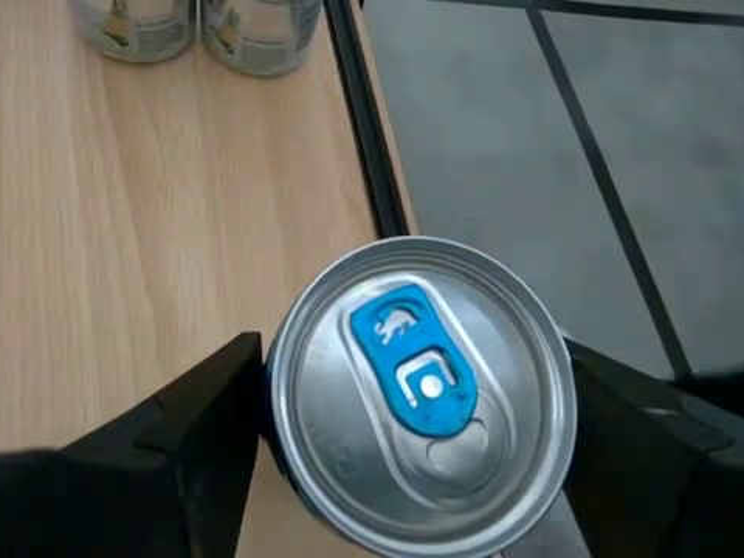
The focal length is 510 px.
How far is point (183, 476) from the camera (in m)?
0.063
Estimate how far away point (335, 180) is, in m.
0.248
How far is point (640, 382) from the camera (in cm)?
7.9
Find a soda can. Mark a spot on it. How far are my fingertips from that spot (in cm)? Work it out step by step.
Where the fingertips would meet: pixel (399, 362), depth ≈ 10.9 cm
Soda can: pixel (422, 394), depth ≈ 8.2 cm
Forward = object depth − fingertip depth = 8.2 − 10.9 = -2.7 cm
Right of the fingertips ≈ 0.1 cm
Down from the fingertips ≈ 0.1 cm
Distance = √(forward² + right² + down²) = √((-2.7)² + 0.1² + 0.1²) = 2.7 cm
